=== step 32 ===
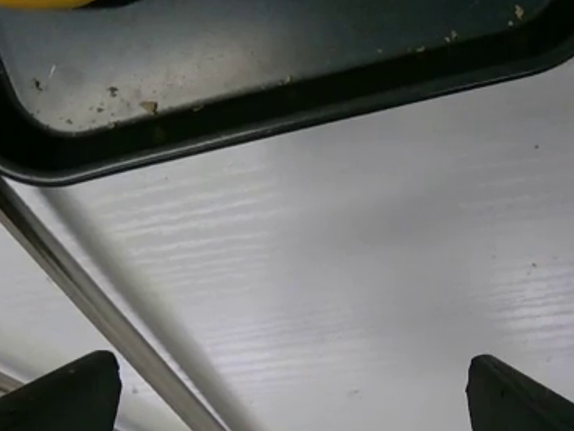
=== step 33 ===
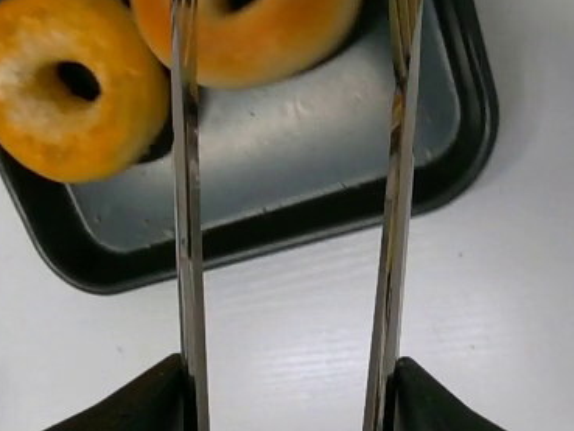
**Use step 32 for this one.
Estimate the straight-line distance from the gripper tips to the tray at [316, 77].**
The gap is 12.1 centimetres.

